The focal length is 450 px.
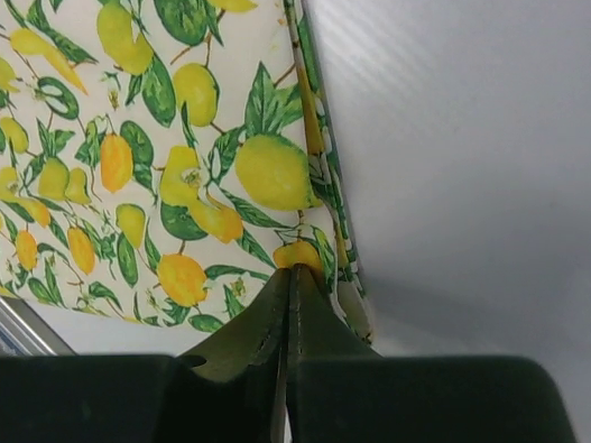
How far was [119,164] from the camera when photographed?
164 mm

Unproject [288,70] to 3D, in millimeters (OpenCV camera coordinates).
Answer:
(-2, -38, 112)

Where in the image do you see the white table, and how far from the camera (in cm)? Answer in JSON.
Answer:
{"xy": [486, 117], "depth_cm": 8.9}

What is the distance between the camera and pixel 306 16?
0.100 meters

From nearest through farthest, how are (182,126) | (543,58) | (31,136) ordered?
(543,58), (182,126), (31,136)

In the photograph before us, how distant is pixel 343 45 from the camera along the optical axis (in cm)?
9.7

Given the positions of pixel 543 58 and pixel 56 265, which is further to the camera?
pixel 56 265

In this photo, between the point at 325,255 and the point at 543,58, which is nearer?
the point at 543,58

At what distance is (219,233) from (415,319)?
7.2 cm

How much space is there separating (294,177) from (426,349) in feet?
0.207

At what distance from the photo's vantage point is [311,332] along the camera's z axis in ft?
0.293

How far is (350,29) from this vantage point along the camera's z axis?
9.4cm

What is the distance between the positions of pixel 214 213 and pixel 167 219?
0.025 meters

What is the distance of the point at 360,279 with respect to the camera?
0.427 ft

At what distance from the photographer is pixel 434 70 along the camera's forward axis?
8.9 cm

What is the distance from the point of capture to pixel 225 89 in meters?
0.125

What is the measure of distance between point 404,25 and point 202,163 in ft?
0.256

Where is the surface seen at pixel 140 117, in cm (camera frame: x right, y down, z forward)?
(-5.1, -3.5, 14.8)

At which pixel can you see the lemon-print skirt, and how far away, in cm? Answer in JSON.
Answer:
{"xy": [116, 117], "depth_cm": 15.4}
